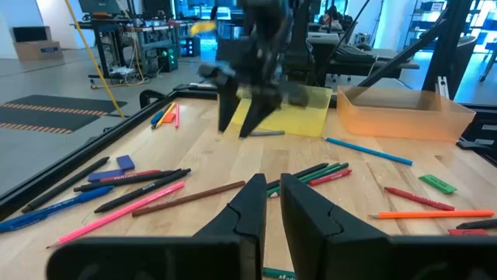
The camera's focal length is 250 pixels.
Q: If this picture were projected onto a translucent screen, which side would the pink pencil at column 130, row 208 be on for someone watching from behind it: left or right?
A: right
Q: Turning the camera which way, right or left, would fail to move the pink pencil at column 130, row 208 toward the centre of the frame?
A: right
